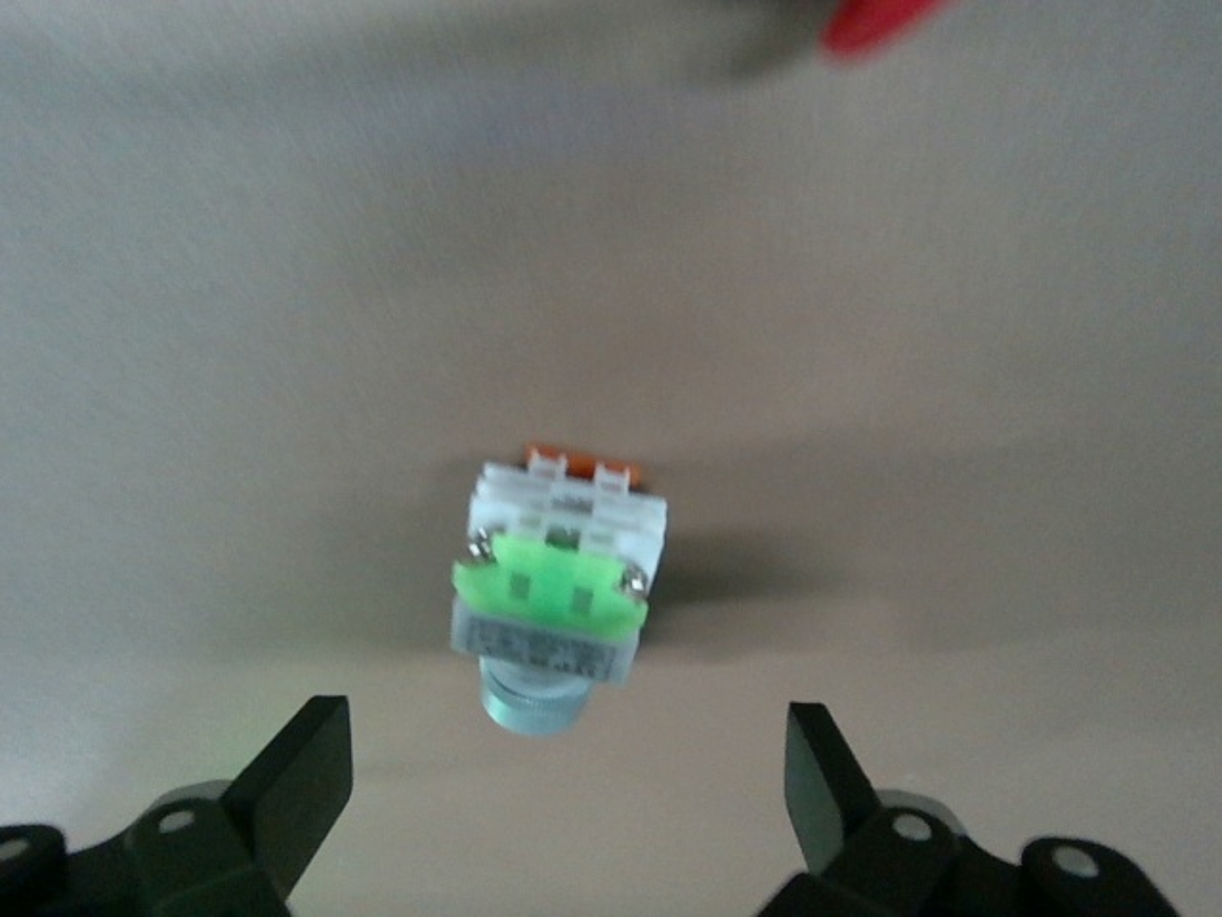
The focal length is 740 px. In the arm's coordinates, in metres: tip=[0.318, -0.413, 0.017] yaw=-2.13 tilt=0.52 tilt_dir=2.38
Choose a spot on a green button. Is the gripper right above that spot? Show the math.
Green button: pixel (554, 595)
Where the gripper would land: (574, 724)
Error right in the image ≈ 0.000 m
Error up in the image ≈ 0.047 m
Image right, in the arm's axes = (cos(yaw), sin(yaw)) = (cos(-2.13), sin(-2.13)) = (-0.531, -0.848)
Image up, in the arm's axes = (-sin(yaw), cos(yaw)) = (0.848, -0.531)
Move = error right × image right + error up × image up = 0.000 × (-0.531, -0.848) + 0.047 × (0.848, -0.531) = (0.040, -0.025) m
Goal = tip + move = (0.318, -0.413) + (0.040, -0.025) = (0.358, -0.438) m
Distance to move = √(0.040² + (-0.025)²) = 0.047 m
Lined up (within 0.02 m)? 0.047 ≥ 0.02, so no
